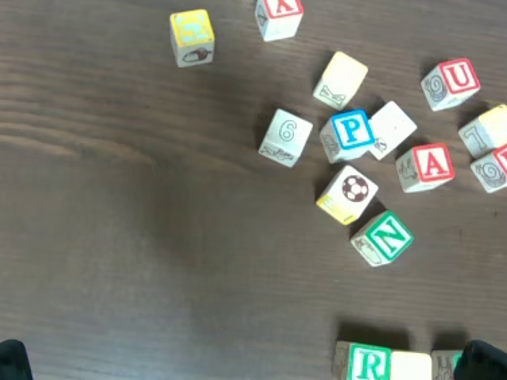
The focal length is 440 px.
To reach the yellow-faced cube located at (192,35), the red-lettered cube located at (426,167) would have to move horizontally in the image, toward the left.
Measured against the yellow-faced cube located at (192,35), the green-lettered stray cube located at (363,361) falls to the right in the image.
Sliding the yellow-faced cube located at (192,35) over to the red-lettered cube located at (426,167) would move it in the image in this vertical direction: down.
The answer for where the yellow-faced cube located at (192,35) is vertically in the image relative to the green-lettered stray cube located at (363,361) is up.
